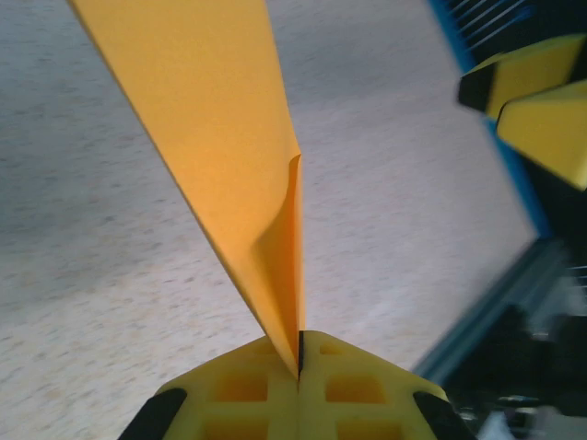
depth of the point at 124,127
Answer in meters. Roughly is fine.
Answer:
0.28 metres.
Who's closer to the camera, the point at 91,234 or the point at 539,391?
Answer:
The point at 91,234.
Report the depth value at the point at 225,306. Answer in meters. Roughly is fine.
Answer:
0.29 metres.
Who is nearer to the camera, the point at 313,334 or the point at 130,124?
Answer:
The point at 313,334.
